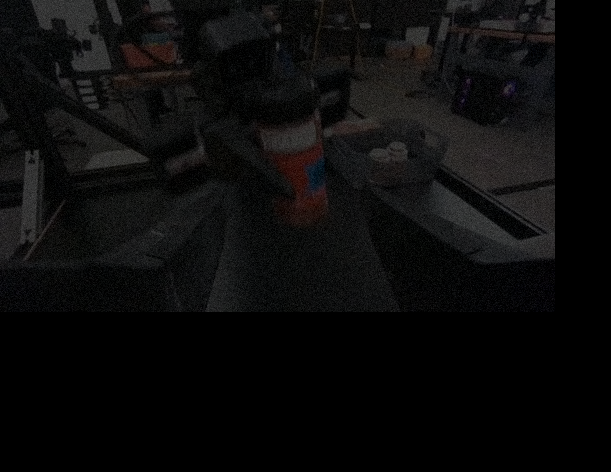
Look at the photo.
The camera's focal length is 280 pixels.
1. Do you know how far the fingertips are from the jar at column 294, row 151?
7.6 cm
